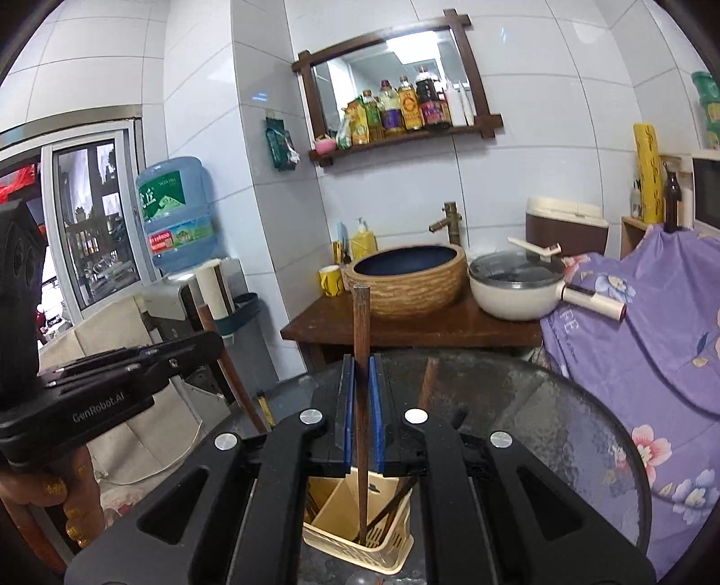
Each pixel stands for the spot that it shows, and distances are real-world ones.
The spot at (319, 55) and the spot at (203, 211) sit about eighty-two centimetres from each other.
The z-distance from the camera to the spot at (305, 161) is one hundred six centimetres.
The spot at (319, 55) is at a depth of eighty-six centimetres.
In camera coordinates, the spot at (203, 211) has a depth of eighty-two centimetres.
The extra depth of the spot at (339, 114) over the spot at (540, 457) is seventy-two centimetres.
The spot at (157, 307) lies at roughly seventy-nine centimetres from the camera.
